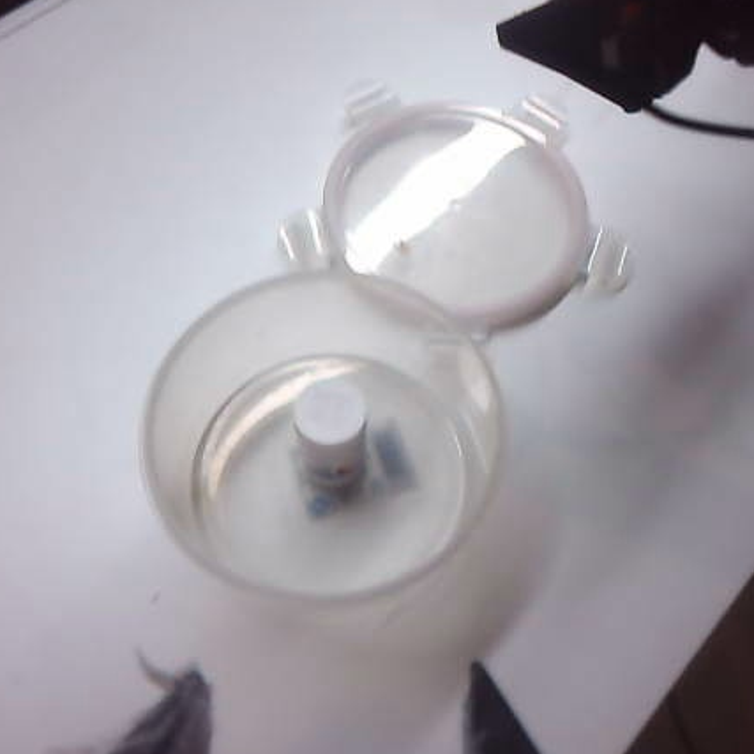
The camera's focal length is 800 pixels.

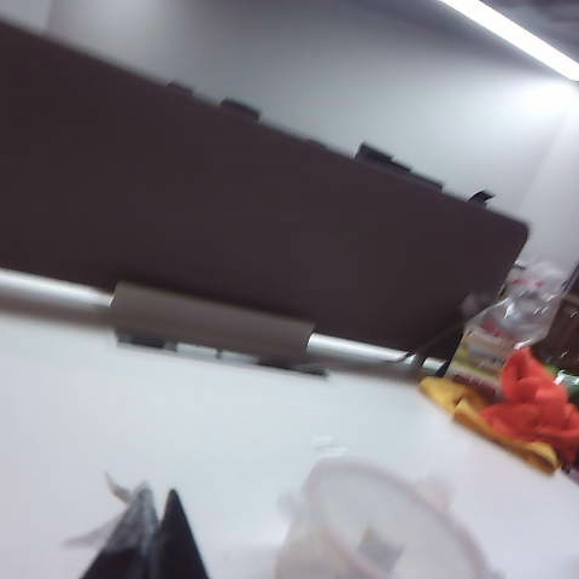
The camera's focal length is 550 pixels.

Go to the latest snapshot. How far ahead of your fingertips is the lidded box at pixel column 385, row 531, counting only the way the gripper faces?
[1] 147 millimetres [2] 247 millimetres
[2] 247 millimetres
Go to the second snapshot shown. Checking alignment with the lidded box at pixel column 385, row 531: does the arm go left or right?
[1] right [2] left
[1] right
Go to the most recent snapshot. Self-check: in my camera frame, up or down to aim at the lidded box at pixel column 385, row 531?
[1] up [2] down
[2] down
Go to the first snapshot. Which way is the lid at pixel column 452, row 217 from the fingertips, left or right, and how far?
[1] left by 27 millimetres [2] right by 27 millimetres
[2] right by 27 millimetres
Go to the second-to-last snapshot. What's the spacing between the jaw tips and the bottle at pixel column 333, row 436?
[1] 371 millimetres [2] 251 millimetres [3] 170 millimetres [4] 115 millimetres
[2] 251 millimetres
